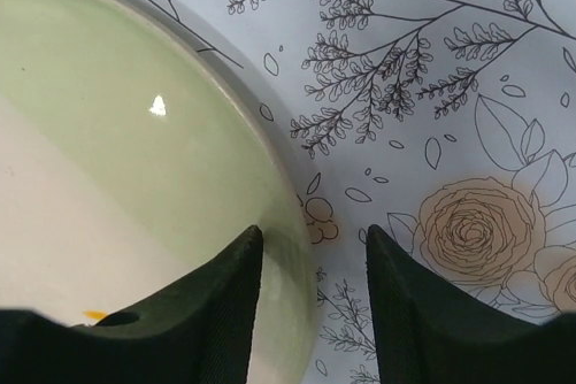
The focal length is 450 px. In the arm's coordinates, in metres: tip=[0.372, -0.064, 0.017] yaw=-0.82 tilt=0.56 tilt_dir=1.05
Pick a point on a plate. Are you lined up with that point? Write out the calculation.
Plate: pixel (108, 168)
Spot straight below the gripper: (317, 226)
Error right in the picture ≈ -0.072 m
Error up in the picture ≈ 0.019 m
Picture right, in the arm's axes = (cos(yaw), sin(yaw)) = (cos(-0.82), sin(-0.82)) = (0.682, -0.731)
Picture up, in the arm's axes = (-sin(yaw), cos(yaw)) = (0.731, 0.682)
Move = error right · picture right + error up · picture up = -0.072 · (0.682, -0.731) + 0.019 · (0.731, 0.682) = (-0.035, 0.066) m
Target = tip + move = (0.372, -0.064) + (-0.035, 0.066) = (0.337, 0.002) m
Distance to move = √((-0.035)² + 0.066²) = 0.075 m
Lined up (within 0.02 m)? 0.075 ≥ 0.02, so no
